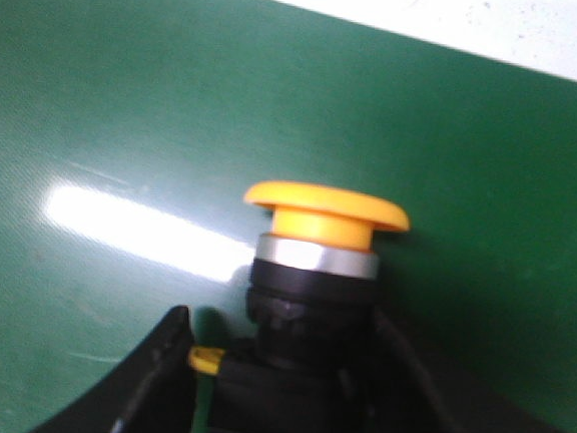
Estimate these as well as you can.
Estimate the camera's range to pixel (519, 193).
Roughly 5.5 in from the viewpoint.
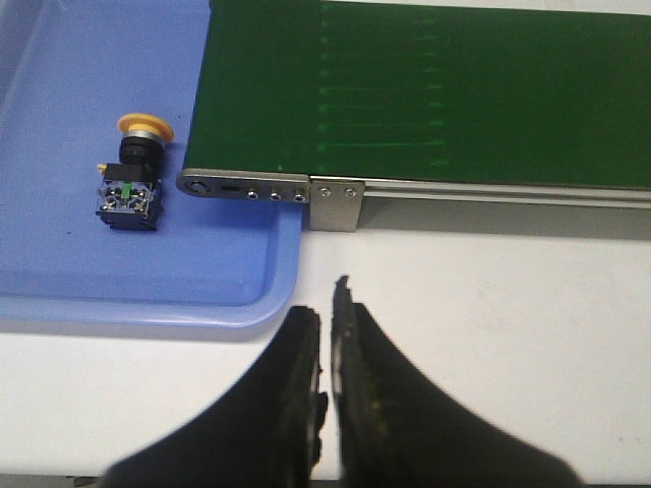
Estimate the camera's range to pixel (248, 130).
Roughly 12.4 in from the viewpoint.
